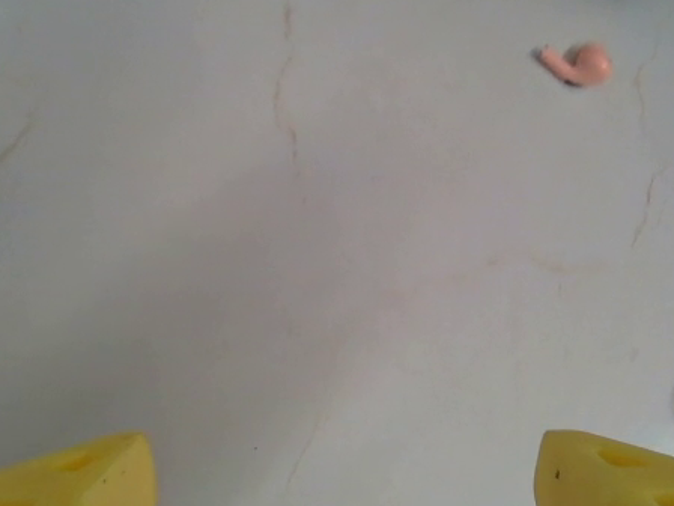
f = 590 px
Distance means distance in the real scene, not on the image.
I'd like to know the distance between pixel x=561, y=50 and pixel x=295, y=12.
I get 126 mm.
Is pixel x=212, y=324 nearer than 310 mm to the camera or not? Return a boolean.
true
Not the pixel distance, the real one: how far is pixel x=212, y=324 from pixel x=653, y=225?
Best guess: 186 mm.
